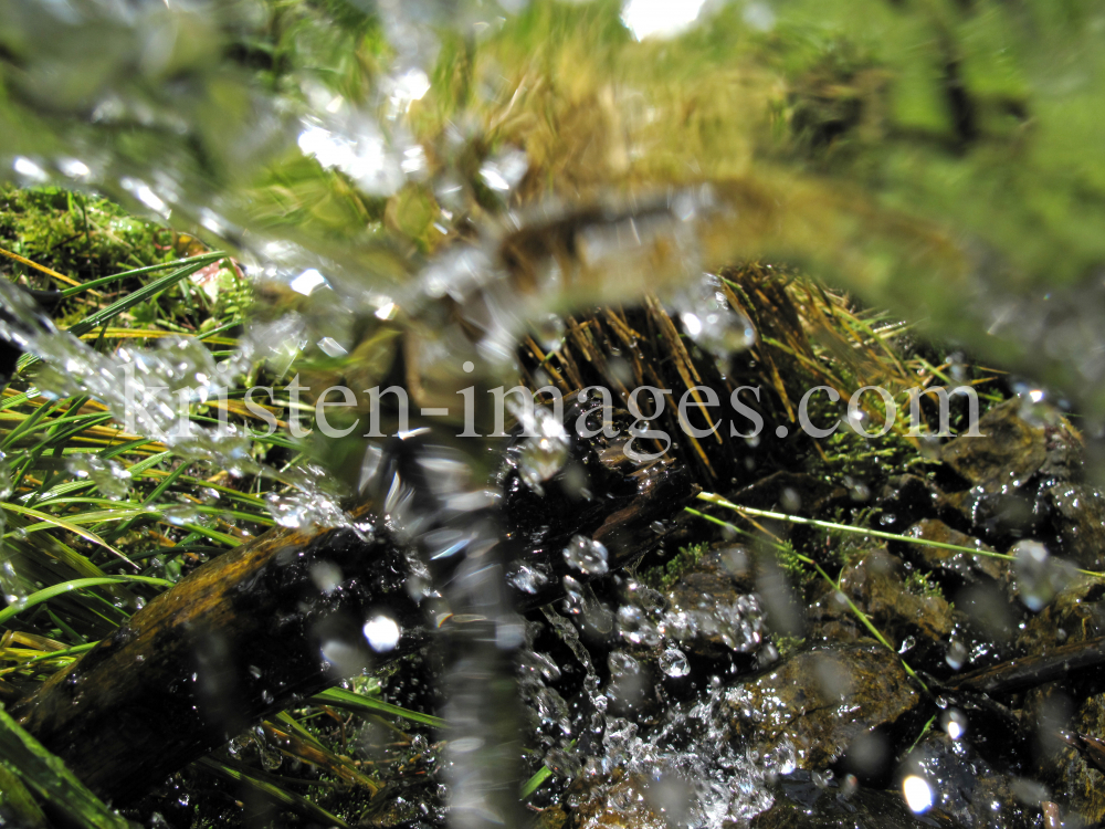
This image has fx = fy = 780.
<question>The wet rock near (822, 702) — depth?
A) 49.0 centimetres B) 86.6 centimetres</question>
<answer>A</answer>
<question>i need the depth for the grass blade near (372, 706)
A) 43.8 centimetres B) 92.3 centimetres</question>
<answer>A</answer>
